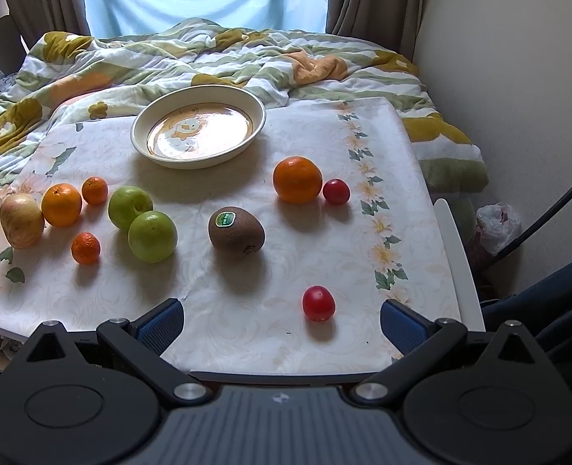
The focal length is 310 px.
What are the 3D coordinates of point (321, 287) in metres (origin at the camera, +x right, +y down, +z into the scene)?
(0.033, 0.051, 0.283)

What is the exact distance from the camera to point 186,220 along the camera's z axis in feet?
1.118

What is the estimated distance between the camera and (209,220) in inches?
12.14

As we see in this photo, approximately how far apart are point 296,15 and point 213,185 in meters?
1.418

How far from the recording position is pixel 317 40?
1112 millimetres

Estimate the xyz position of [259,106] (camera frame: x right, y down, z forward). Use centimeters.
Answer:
(-3.8, -18.3, 42.6)

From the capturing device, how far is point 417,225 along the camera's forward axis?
346 millimetres

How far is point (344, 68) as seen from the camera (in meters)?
0.922

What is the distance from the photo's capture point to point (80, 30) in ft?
3.467

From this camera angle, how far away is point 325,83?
2.946 ft

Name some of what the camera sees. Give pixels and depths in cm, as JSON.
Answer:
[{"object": "cherry tomato", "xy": [318, 303], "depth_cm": 27.2}, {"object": "kiwi", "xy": [236, 232], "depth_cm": 28.9}, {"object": "bowl", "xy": [139, 139], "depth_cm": 38.5}]

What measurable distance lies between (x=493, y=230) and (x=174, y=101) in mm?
805

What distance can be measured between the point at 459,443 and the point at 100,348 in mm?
93

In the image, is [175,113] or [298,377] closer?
[298,377]

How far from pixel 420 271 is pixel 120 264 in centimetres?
32.5

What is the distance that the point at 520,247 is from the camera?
671 mm

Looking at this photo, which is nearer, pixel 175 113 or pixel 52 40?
pixel 175 113

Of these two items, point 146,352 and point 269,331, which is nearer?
point 146,352
